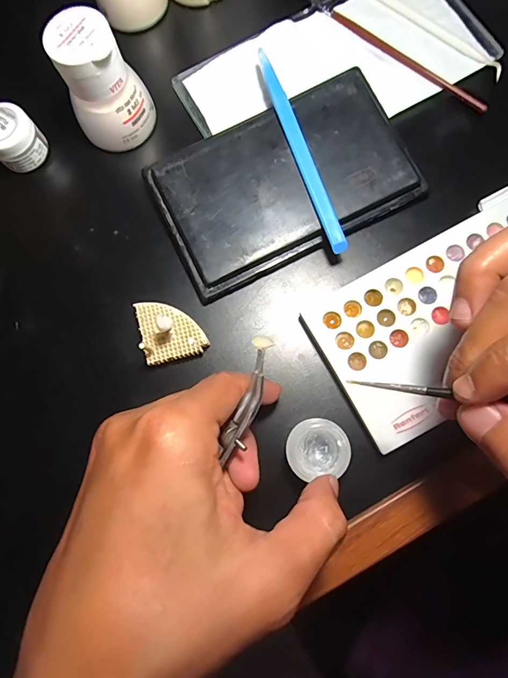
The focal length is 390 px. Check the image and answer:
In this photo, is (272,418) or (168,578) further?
(272,418)

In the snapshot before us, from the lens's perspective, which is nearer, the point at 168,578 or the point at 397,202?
the point at 168,578

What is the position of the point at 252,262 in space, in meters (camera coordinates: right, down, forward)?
(-0.001, -0.046, 0.235)

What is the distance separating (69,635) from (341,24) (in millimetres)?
359

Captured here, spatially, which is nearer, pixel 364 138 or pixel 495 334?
pixel 495 334

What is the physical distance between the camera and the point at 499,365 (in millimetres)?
126

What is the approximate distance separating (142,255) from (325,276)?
11.8 cm

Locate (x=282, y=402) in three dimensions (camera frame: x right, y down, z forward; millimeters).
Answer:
(17, 37, 228)

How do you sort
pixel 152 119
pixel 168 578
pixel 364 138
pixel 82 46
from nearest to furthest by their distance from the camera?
pixel 168 578, pixel 82 46, pixel 364 138, pixel 152 119

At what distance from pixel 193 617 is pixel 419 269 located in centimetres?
20.3

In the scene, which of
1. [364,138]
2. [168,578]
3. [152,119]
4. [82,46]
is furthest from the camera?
[152,119]

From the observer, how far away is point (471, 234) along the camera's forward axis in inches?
9.05

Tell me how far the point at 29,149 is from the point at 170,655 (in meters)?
0.283

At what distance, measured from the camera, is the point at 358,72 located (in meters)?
0.248

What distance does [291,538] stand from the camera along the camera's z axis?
0.142 m

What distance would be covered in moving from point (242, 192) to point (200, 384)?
0.132m

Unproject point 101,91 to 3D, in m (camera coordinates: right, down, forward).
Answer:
(-0.088, -0.143, 0.225)

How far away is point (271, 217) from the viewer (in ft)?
0.767

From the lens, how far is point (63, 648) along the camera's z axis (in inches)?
4.44

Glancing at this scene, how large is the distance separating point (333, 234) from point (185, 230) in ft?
0.290

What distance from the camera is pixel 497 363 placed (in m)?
0.127

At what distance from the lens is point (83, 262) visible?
0.251 m

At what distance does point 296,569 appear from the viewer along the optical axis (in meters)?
0.134
